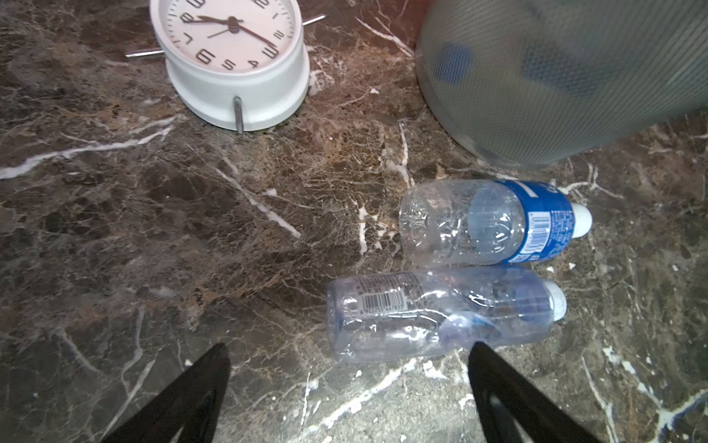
the bin located at (555,76) camera depth: 0.166 meters
the bin located at (555,76) horizontal side vs hand: right
Wrist camera up/down from the gripper axis toward the bin located at (555,76): up
